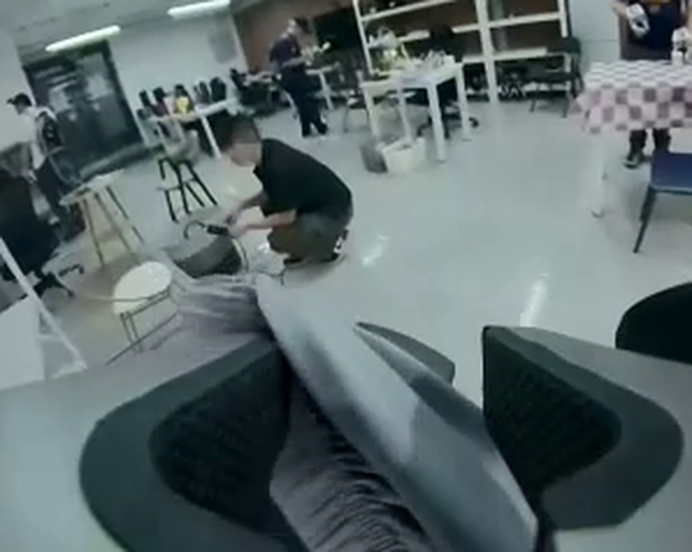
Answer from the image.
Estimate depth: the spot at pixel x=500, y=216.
2.22 m

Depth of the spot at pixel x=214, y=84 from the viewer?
4.29 m

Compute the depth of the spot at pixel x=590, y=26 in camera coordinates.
2.54 m

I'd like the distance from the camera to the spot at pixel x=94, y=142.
5.00 m

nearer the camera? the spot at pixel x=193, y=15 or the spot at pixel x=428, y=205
the spot at pixel x=428, y=205

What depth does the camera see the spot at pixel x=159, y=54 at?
4.78 m

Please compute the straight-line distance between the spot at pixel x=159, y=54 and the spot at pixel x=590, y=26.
6.41 m

